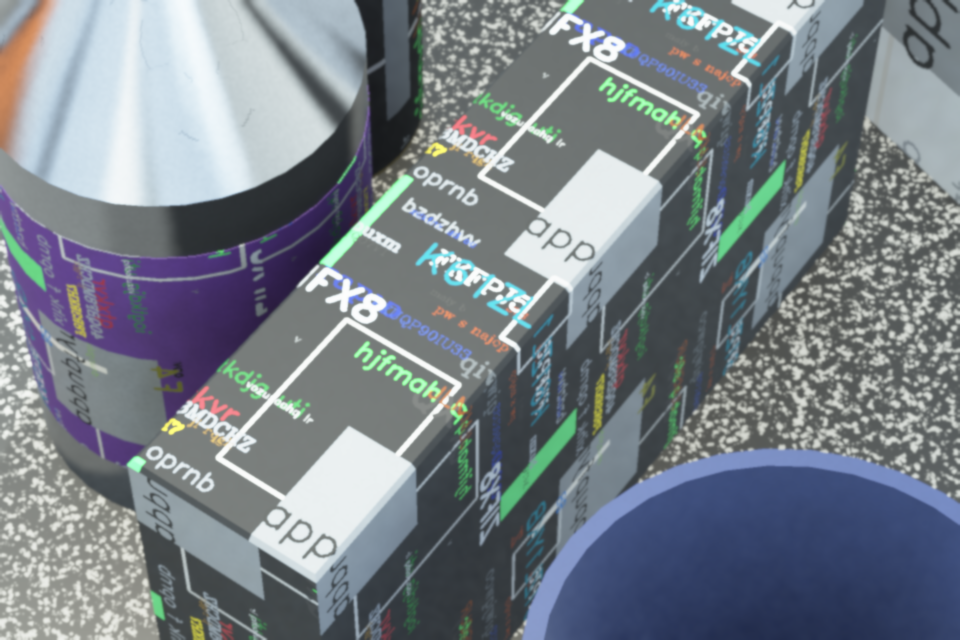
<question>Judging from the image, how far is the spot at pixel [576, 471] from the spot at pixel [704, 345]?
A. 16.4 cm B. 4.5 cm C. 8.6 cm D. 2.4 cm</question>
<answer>B</answer>
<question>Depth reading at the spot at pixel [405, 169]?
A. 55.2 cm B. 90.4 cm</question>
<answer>A</answer>
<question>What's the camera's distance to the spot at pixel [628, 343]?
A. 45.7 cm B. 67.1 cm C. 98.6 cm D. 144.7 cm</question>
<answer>A</answer>
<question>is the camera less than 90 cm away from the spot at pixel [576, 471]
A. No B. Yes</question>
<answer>B</answer>
